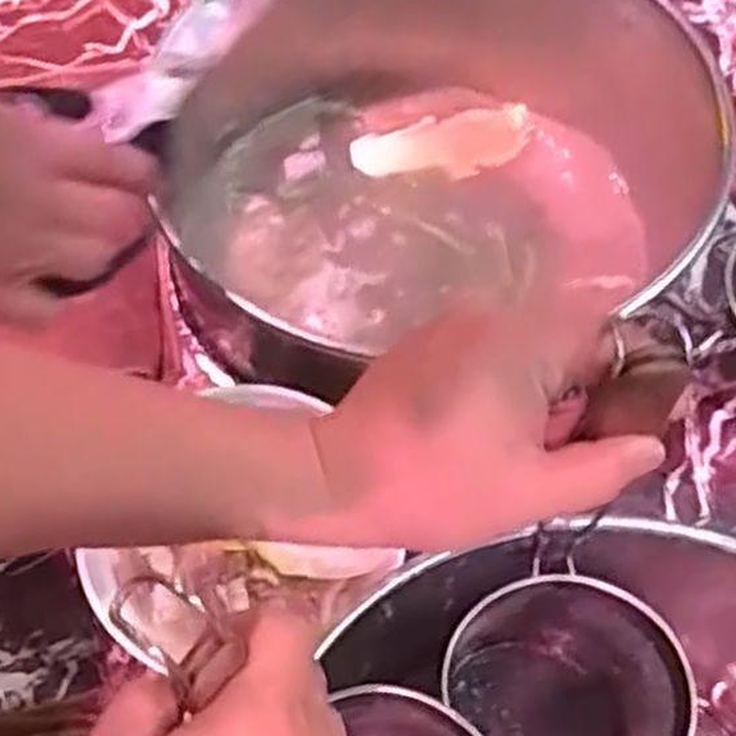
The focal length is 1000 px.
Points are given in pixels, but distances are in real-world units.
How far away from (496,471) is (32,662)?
33.8cm

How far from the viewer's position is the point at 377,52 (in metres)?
0.819

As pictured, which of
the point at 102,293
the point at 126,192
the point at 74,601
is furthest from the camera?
the point at 102,293

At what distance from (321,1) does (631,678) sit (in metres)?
0.522

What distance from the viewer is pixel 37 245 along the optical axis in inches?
17.51

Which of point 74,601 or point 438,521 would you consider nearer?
point 438,521

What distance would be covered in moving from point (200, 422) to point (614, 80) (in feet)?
1.877

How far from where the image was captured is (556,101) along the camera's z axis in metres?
0.831

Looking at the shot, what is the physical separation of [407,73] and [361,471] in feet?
1.831

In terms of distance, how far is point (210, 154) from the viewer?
0.836 m

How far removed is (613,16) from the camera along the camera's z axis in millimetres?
778

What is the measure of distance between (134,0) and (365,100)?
0.209m

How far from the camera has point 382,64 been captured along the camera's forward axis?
82.6 centimetres

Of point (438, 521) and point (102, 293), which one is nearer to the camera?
point (438, 521)

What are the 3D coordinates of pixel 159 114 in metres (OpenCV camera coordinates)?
(-0.106, -0.124, 0.519)

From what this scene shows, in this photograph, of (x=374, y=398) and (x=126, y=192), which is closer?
(x=374, y=398)

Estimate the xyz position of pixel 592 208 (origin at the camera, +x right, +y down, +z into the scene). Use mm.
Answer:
(168, -116, 826)

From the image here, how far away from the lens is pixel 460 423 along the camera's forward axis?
1.111ft

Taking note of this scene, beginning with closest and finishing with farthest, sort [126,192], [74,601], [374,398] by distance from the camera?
[374,398], [126,192], [74,601]

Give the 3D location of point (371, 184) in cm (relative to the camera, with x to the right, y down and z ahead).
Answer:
(-0.1, -13.6, 80.6)

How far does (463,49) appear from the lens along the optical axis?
82.0 cm

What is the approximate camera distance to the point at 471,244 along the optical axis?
760 mm

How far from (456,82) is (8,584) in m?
0.521
